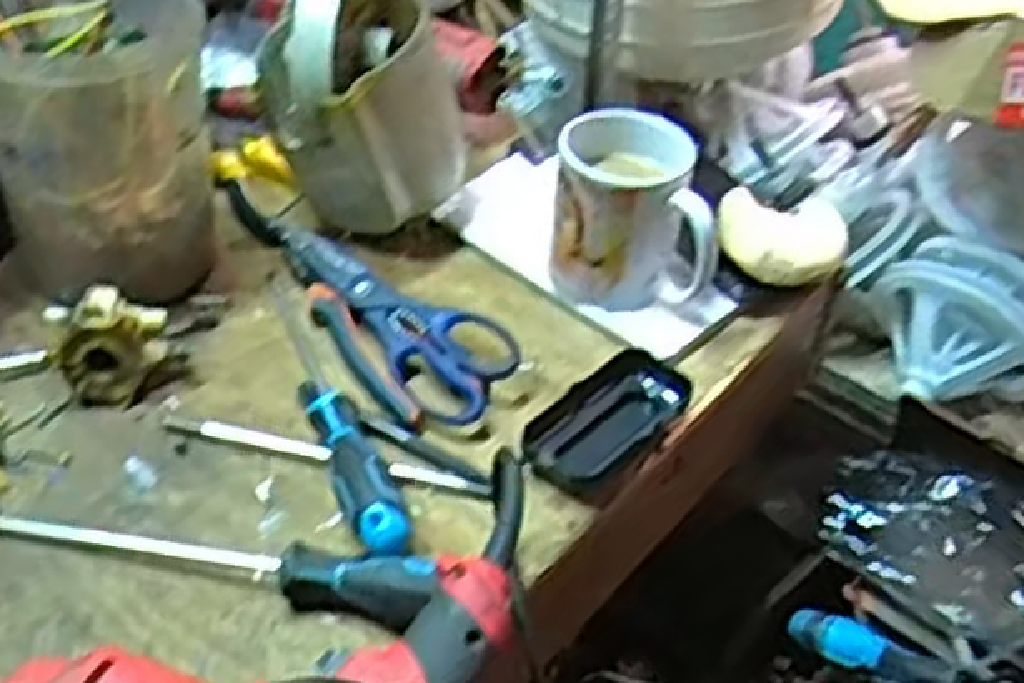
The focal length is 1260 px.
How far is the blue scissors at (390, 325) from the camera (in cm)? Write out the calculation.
Opposite edges: (284, 225), (487, 407)
True span across the view ≈ 17.0 cm
Span in pixels = √((487 - 284)² + (407 - 225)²) = 273 px
Depth = focal length × true span / span in pixels = 1260 × 17.0 / 273 = 78.5 cm
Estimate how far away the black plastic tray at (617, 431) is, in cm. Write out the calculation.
Opposite edges: (538, 477), (675, 369)
True span across the view ≈ 10.0 cm
Span in pixels = √((675 - 538)² + (477 - 369)²) = 174 px
Depth = focal length × true span / span in pixels = 1260 × 10.0 / 174 = 72.4 cm
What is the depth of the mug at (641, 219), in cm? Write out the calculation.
Opposite edges: (633, 108), (633, 310)
True span across the view ≈ 12.7 cm
Span in pixels = 310 - 108 = 202 px
Depth = focal length × true span / span in pixels = 1260 × 12.7 / 202 = 79.2 cm
